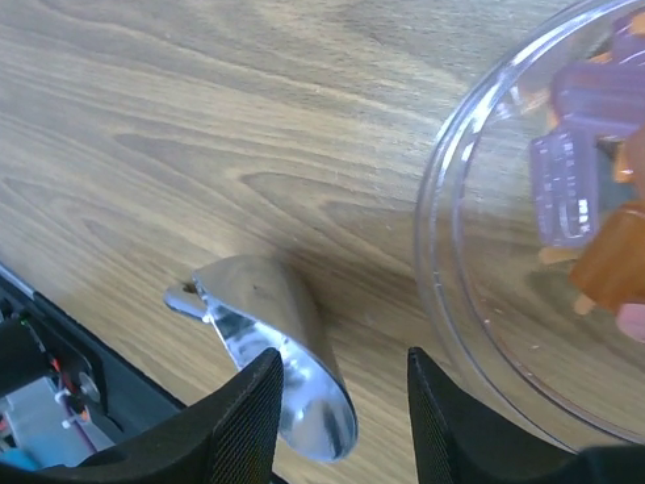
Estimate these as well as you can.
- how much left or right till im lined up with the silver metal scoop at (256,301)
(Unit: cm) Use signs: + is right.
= -2.9
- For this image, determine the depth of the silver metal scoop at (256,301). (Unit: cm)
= 16.8
